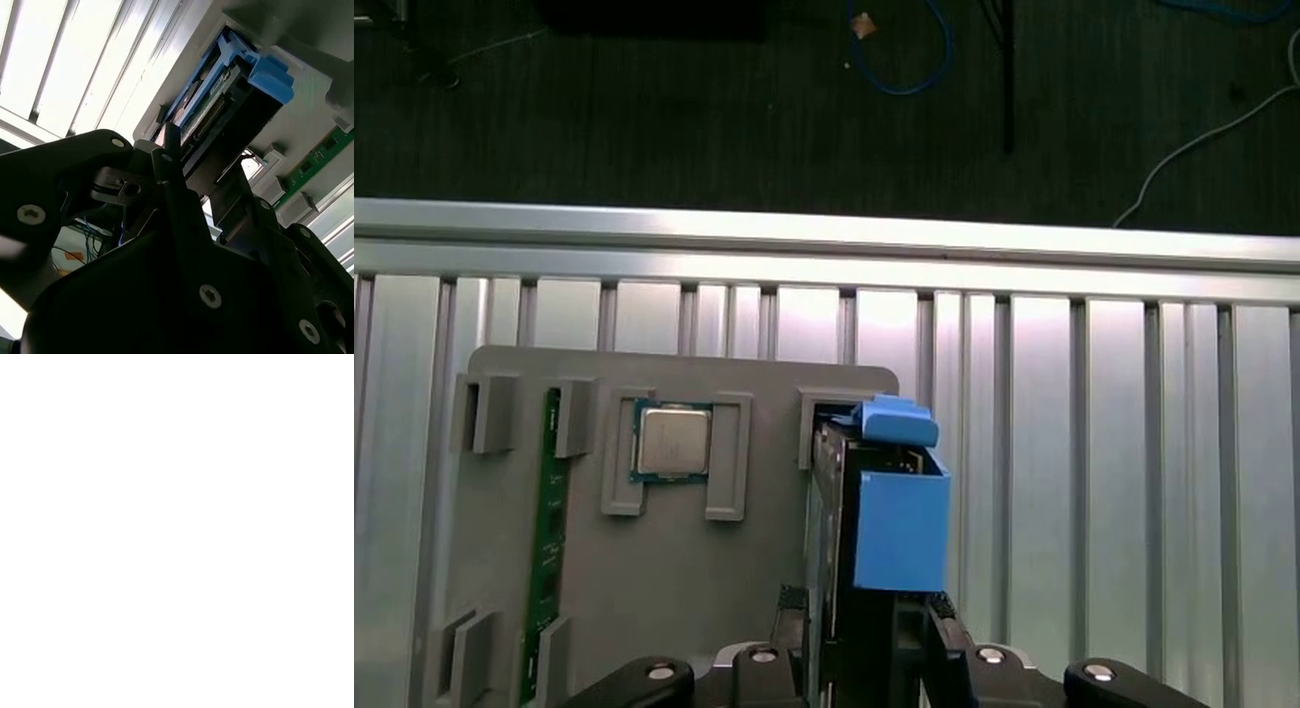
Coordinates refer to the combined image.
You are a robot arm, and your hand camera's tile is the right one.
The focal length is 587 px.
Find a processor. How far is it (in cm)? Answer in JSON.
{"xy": [669, 439], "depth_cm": 26.5}
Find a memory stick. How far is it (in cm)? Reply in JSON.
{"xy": [545, 562], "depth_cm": 25.2}
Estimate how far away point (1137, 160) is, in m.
1.167
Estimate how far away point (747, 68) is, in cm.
113.6
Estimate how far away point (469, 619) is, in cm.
26.0
